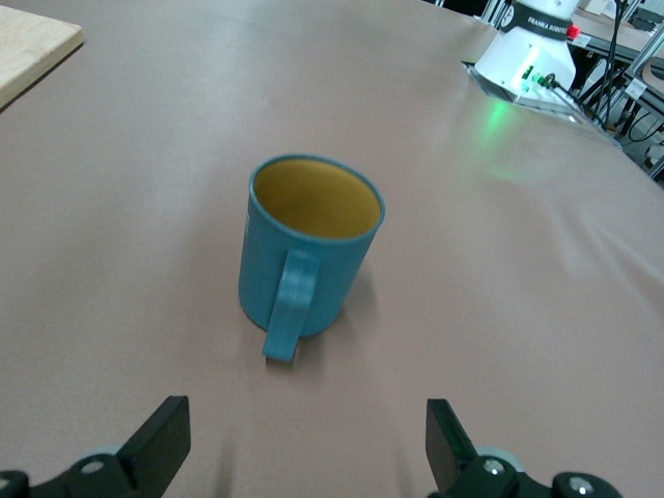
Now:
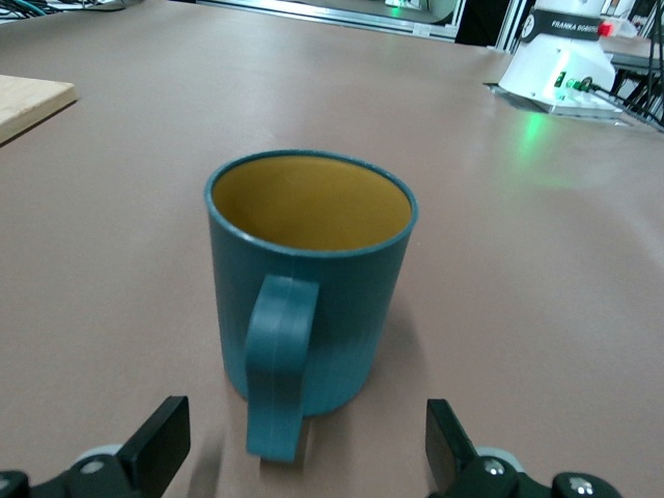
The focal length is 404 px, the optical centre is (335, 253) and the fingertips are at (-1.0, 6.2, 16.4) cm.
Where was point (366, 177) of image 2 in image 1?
[352, 181]
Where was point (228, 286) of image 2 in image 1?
[257, 252]
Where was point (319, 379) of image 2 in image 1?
[308, 314]
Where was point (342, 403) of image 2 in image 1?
[319, 331]
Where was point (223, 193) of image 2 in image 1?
[257, 184]
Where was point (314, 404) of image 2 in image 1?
[305, 330]
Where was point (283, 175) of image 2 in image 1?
[294, 172]
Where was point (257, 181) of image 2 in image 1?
[278, 175]
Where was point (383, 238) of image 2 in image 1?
[360, 231]
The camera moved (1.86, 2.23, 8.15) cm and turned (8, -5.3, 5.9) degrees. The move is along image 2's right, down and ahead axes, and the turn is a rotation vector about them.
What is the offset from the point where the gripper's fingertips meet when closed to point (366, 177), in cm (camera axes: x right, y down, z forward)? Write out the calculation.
Same point in image 1: (352, 181)
Lens distortion: small
With the camera's turn undone = (352, 181) rotated by (-8, 5.3, -5.9) degrees = (385, 235)
Parallax in y = 235 - 177 = 58 px
Pixels from centre = 235 - 253 = -18 px
Depth = (focal length * move down - pixels from centre * move ahead) / parallax = (404 * 2.23 - (-18) * 8.15) / 58 = (900.92 - (-146.7)) / 58 = 1047.62 / 58 = 18.1 cm
Right of the camera = (x - centre x) * depth / focal length = (366 - 335) * 18.1 / 404 = 1.4 cm
Down from the camera = (y - centre y) * depth / focal length = (177 - 253) * 18.1 / 404 = -3.4 cm
Offset = (right, down, depth) - fingertips = (1.4, -3.4, 18.1) - (-1.0, 6.2, 16.4) = (2.4, -9.6, 1.7) cm
Would closing now pinch that exact spot? no
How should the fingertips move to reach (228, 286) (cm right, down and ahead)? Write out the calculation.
Same point in image 1: (257, 252)
Lens distortion: small
With the camera's turn undone = (257, 252) rotated by (-8, 5.3, -5.9) degrees = (298, 314)
Parallax in x = 298 - 228 = 70 px
Pixels from centre = 298 - 335 = -37 px
Depth = (focal length * move right - pixels from centre * move ahead) / parallax = (404 * 1.86 - (-37) * 8.15) / 70 = (751.44 - (-301.55)) / 70 = 1052.99 / 70 = 15.0 cm
Right of the camera = (x - centre x) * depth / focal length = (228 - 335) * 15.0 / 404 = -4.0 cm
Down from the camera = (y - centre y) * depth / focal length = (286 - 253) * 15.0 / 404 = 1.2 cm
Offset = (right, down, depth) - fingertips = (-4.0, 1.2, 15.0) - (-1.0, 6.2, 16.4) = (-3.0, -5.0, -1.4) cm
Would closing now pinch that exact spot? no
